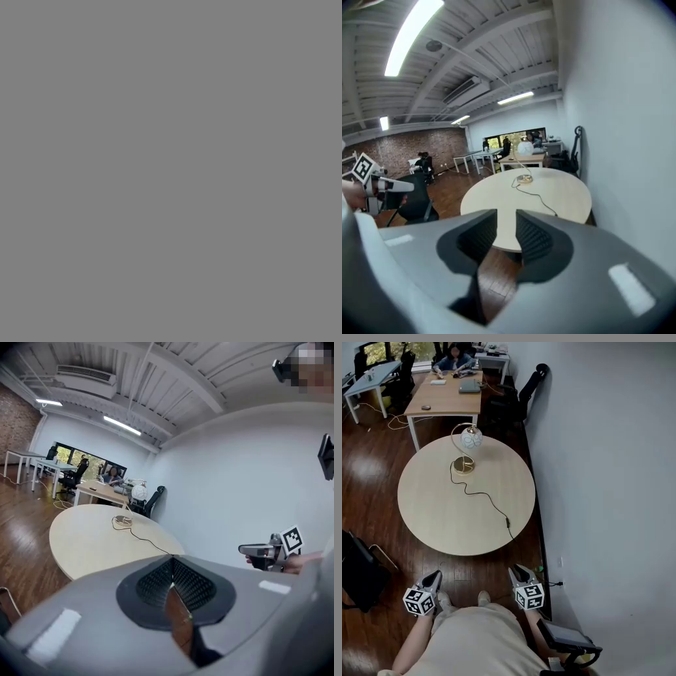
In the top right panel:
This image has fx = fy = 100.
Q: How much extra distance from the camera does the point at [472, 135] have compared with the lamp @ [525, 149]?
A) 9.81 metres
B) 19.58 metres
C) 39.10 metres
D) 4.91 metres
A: D
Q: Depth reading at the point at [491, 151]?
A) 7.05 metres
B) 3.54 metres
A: B
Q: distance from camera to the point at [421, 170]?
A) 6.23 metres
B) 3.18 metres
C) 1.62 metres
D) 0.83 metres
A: B
